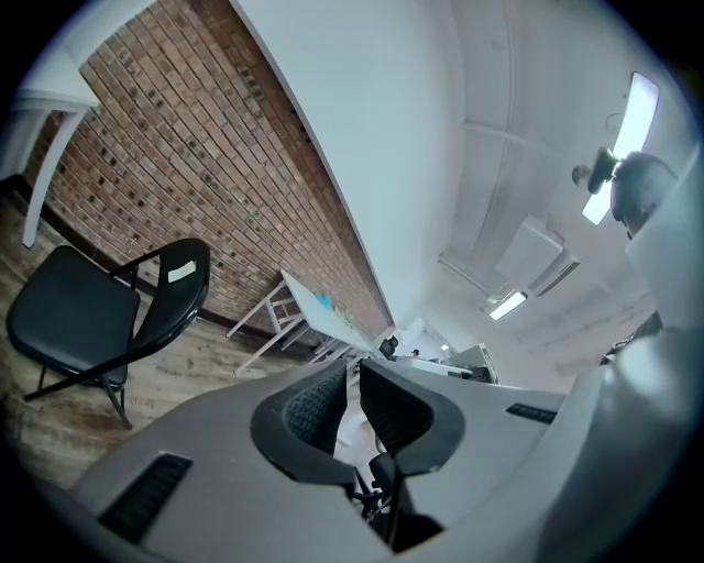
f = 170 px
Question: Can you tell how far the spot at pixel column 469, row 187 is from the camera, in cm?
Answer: roughly 171.3 cm

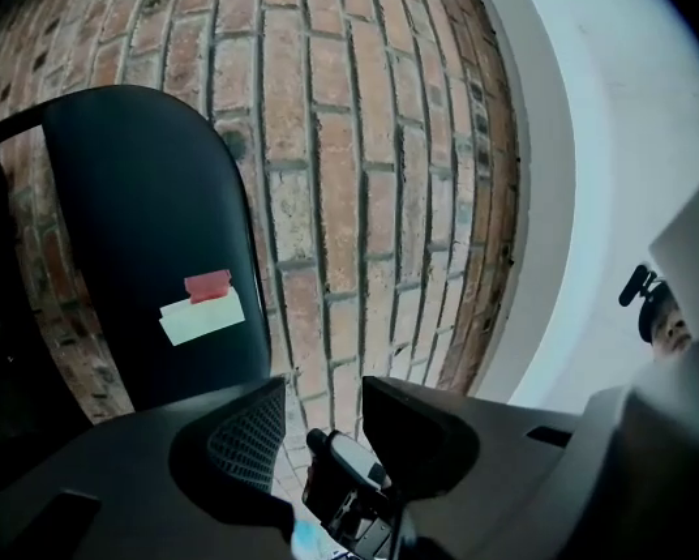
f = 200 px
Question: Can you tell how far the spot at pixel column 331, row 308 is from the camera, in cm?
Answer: roughly 27.0 cm

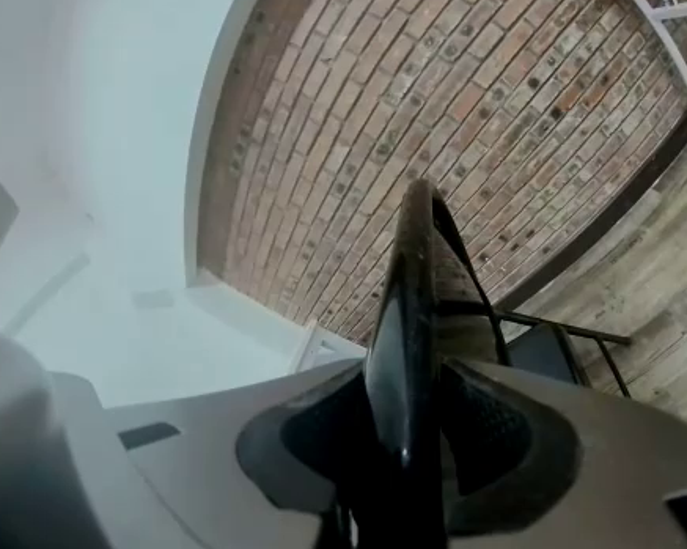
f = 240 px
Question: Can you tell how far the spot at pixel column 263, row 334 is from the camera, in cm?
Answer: roughly 130.0 cm

